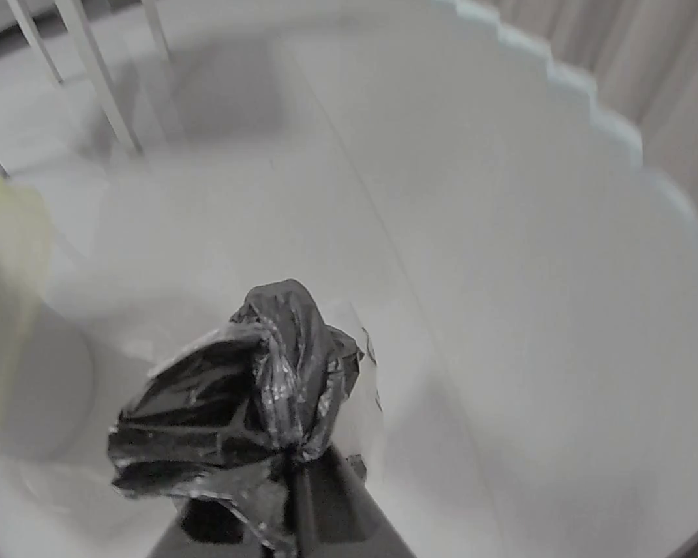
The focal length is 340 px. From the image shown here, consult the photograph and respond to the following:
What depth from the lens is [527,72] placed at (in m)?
0.738

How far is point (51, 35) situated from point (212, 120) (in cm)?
114.4

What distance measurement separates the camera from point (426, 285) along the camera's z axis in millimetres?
434

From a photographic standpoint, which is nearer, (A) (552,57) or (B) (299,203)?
(B) (299,203)

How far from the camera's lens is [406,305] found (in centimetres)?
41.9

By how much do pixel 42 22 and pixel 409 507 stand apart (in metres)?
2.024

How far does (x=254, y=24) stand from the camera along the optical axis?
77.1 centimetres

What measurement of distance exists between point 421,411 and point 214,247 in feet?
1.069

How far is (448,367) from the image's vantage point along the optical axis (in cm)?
38.7

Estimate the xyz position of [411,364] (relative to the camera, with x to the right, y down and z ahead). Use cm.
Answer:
(7.2, 9.7, 38.6)

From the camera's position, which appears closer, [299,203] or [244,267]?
[244,267]

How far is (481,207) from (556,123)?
13.99 inches

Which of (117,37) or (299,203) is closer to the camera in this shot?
(299,203)

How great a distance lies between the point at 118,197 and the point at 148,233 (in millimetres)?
106

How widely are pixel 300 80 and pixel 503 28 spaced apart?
0.715 metres

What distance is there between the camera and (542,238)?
1.602ft

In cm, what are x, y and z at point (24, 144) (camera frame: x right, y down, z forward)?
(-71.8, -29.3, 49.3)

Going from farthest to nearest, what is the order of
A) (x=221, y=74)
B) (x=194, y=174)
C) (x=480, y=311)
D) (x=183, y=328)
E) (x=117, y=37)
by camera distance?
(x=117, y=37) > (x=221, y=74) > (x=194, y=174) > (x=480, y=311) > (x=183, y=328)

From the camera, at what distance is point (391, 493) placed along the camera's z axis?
1.048 ft

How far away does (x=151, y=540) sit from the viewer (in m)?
0.260

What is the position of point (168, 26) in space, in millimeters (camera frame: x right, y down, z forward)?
(-534, -792, 773)

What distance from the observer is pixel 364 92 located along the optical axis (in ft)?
2.045

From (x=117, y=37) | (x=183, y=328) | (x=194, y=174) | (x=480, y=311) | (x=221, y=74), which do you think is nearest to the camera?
(x=183, y=328)
